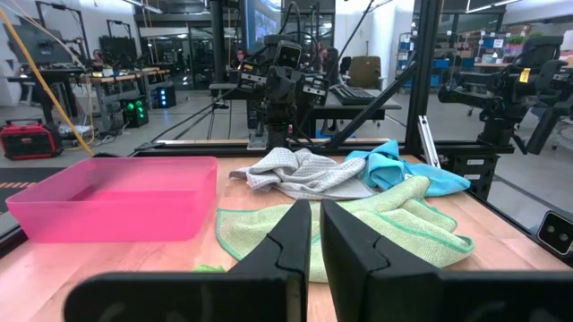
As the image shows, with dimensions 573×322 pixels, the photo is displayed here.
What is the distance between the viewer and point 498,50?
420.8 centimetres

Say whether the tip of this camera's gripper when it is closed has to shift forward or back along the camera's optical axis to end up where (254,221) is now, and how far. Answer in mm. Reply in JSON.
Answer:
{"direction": "forward", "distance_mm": 336}

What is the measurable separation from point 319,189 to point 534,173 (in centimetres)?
304.6

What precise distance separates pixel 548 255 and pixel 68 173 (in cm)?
73.3

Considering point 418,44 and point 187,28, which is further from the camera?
point 187,28

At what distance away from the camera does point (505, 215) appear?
0.465m

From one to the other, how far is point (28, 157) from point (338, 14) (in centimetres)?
464.7

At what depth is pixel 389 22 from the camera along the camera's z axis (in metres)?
4.534

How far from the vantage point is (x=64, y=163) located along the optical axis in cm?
320.6

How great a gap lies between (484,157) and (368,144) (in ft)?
1.037

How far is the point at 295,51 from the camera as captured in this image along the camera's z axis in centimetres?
58.3

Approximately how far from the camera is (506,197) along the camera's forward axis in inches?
87.88

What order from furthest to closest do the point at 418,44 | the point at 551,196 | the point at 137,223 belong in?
the point at 551,196, the point at 418,44, the point at 137,223

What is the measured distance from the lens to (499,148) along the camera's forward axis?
78.5 cm

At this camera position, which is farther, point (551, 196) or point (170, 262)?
point (551, 196)

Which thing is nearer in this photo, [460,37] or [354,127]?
[354,127]

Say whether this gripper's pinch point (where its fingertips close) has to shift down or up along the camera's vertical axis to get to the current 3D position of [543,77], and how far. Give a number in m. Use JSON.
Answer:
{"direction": "up", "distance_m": 0.194}

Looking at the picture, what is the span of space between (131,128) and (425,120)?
177.40 inches

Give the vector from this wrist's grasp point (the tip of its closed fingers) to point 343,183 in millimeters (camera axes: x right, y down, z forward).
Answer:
(98, 21, 465)

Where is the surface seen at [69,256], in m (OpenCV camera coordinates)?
(-0.291, 0.123, 0.380)

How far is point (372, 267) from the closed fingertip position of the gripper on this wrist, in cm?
5.0

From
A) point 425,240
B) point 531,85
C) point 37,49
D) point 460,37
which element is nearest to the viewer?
point 425,240

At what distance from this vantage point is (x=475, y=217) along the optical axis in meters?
0.459

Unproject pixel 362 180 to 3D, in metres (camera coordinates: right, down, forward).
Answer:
(0.150, 0.034, 0.592)

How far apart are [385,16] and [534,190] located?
11.165ft

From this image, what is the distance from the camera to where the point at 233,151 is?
76.3 cm

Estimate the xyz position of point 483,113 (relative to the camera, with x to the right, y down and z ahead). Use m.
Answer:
(0.545, -0.141, 0.801)
